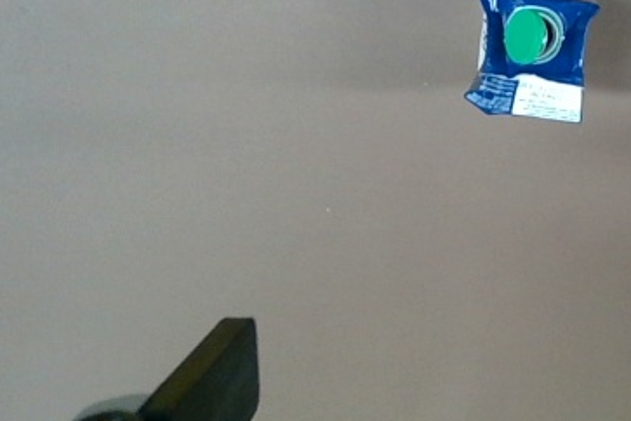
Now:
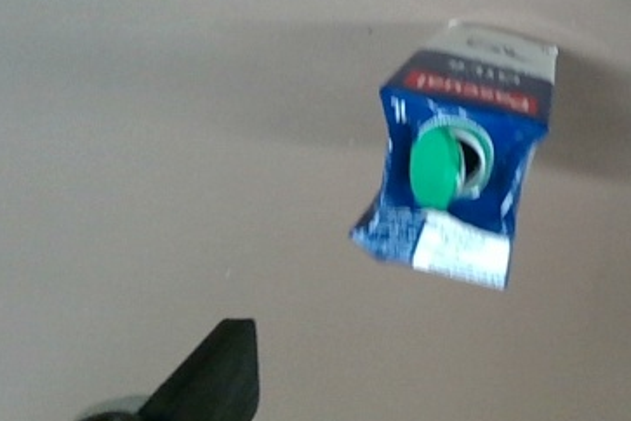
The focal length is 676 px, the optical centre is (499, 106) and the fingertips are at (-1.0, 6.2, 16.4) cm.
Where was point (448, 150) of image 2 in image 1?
[535, 19]
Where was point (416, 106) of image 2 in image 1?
[503, 0]
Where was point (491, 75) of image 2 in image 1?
out of view
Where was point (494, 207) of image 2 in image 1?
[567, 67]
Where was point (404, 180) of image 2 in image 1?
[501, 52]
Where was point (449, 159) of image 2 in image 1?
[537, 25]
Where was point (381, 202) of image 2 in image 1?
[485, 70]
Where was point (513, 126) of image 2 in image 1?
[575, 7]
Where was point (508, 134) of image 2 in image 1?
[572, 14]
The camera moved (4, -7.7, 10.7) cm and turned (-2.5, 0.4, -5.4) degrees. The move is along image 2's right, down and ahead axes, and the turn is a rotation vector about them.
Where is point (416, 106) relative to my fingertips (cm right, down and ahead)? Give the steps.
In image 1: (503, 0)
Lens distortion: small
Corrected for the turn = (503, 0) rotated by (2.5, -0.4, 5.4) degrees = (510, -30)
Disparity in y = -30 - 106 = -136 px
Pixels from centre = -30 - 106 = -136 px
Depth = (focal length · move down - pixels from centre · move ahead) / disparity = (676 · (-7.7) - (-136) · 10.7) / (-136) = (-5205.2 - (-1455.2)) / (-136) = -3750 / (-136) = 27.6 cm
Right of the camera = (x - centre x) · depth / focal length = (416 - 499) · 27.6 / 676 = -3.4 cm
Down from the camera = (y - centre y) · depth / focal length = (106 - 106) · 27.6 / 676 = 0.0 cm
Offset = (right, down, depth) - fingertips = (-3.4, 0.0, 27.6) - (-1.0, 6.2, 16.4) = (-2.4, -6.2, 11.2) cm
Between the fingers? no
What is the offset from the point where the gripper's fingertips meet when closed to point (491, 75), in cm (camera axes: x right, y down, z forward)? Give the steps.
In image 1: out of view, so can't triangulate
Depth ≈ 33.4 cm
Right of the camera = (x - centre x) · depth / focal length = (491 - 499) · 33.4 / 676 = -0.4 cm
Down from the camera = (y - centre y) · depth / focal length = (75 - 106) · 33.4 / 676 = -1.5 cm
Offset = (right, down, depth) - fingertips = (-0.4, -1.5, 33.4) - (-1.0, 6.2, 16.4) = (0.6, -7.7, 17.0) cm
Between the fingers? no
